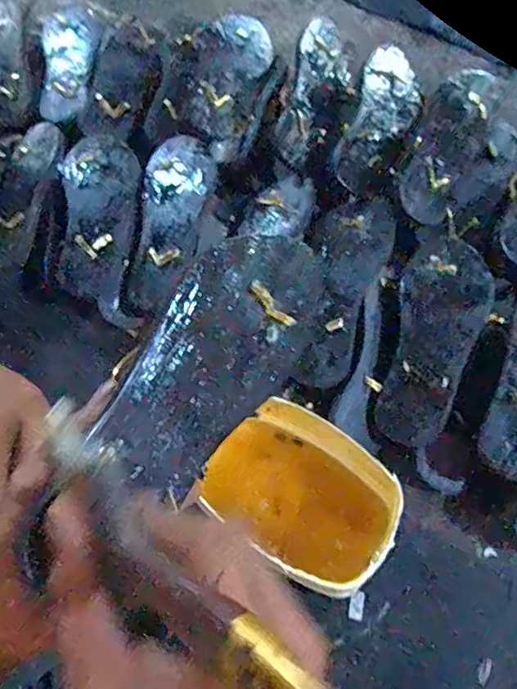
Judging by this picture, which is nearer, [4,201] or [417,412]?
[417,412]

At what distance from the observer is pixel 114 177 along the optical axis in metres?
0.674

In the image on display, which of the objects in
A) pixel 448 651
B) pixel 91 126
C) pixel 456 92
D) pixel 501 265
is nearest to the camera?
pixel 448 651

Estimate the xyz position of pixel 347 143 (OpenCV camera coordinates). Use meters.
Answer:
(0.108, -0.244, 0.649)

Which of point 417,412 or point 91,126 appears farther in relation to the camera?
point 91,126

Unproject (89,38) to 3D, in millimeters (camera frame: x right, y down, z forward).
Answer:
(-247, -448, 781)

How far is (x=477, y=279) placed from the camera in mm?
577

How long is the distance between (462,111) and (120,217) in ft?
1.428

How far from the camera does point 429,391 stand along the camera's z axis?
55.5cm

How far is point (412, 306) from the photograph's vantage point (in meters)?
0.582

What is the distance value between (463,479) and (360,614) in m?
0.167

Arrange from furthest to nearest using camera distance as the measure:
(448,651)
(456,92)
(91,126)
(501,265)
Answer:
(91,126) > (456,92) > (501,265) > (448,651)

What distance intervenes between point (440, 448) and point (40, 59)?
2.506ft

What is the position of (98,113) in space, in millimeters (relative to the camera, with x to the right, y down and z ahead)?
(-220, -318, 735)

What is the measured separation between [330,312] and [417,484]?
0.202m

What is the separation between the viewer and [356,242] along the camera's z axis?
62.4cm

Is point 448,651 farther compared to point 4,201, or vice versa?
point 4,201

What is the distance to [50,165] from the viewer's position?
689 mm

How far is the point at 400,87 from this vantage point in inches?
26.85

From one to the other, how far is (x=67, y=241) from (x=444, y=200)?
45.0cm

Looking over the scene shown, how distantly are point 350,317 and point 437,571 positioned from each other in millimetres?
270

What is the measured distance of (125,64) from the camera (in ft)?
2.521

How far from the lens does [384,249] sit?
614 mm
